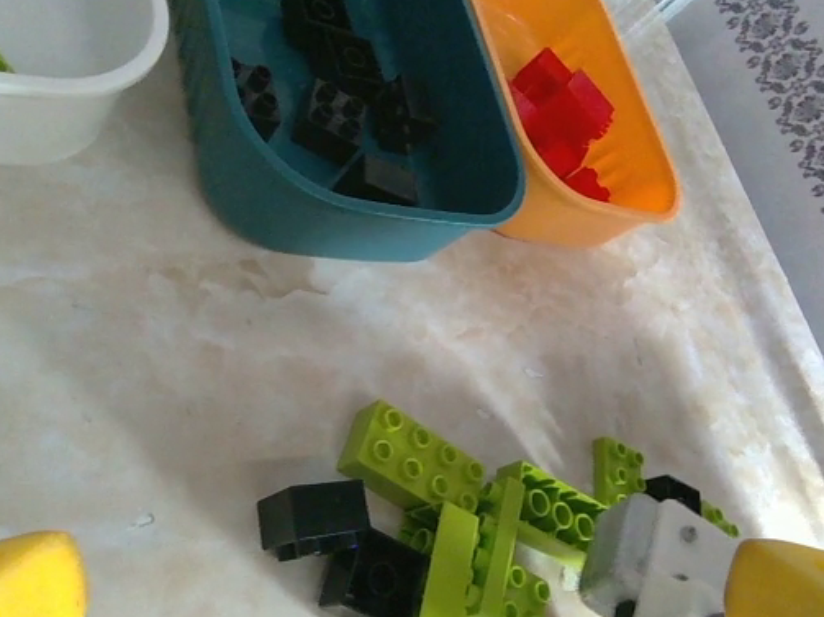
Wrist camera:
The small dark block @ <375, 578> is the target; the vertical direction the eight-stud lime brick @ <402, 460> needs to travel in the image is down.
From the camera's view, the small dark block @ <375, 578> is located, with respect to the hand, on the left.
